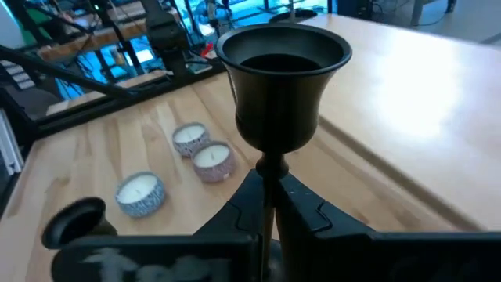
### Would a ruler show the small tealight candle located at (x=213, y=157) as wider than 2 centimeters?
yes

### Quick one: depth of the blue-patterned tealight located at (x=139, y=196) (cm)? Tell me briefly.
Around 32.8 centimeters.

